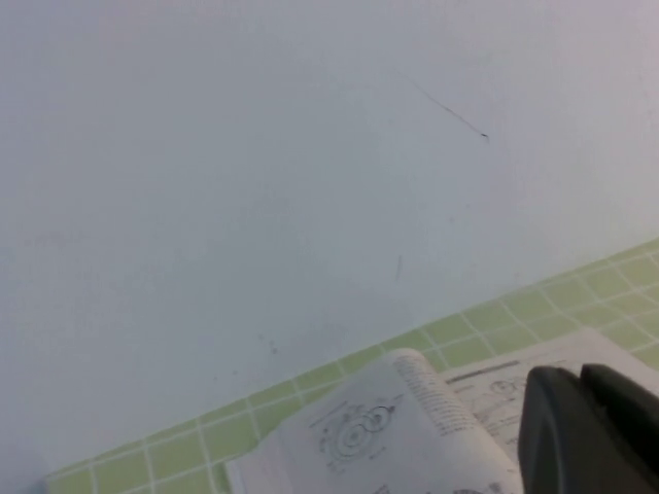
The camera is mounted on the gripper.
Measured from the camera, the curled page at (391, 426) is 50.5 cm away.
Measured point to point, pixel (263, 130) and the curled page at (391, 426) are 26.3 cm apart.
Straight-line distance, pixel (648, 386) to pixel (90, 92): 48.0 cm.
